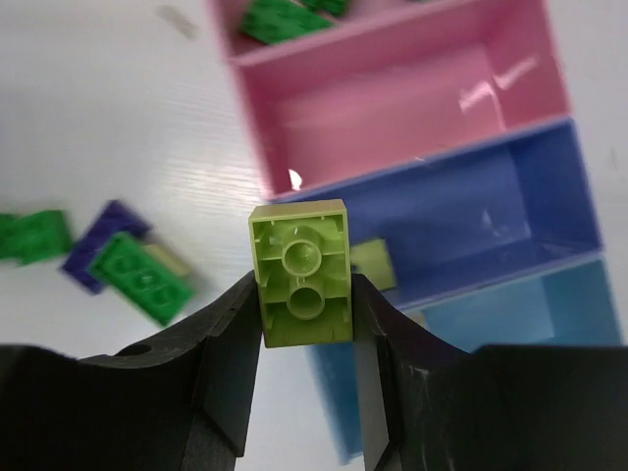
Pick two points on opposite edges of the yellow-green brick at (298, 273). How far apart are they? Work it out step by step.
True size: about 3.2 cm
Edges: (255, 277), (350, 269)
Apparent size = sqrt((350 - 255)^2 + (277 - 269)^2) = 95 px
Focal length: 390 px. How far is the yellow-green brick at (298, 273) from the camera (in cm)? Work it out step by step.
Depth = focal length * true size / apparent size = 390 * 3.2 / 95 = 13.1 cm
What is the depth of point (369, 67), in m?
0.25
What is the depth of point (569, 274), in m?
0.23
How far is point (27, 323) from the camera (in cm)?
28.1
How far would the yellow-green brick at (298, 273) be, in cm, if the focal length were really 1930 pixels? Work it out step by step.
Depth = focal length * true size / apparent size = 1930 * 3.2 / 95 = 65.0 cm
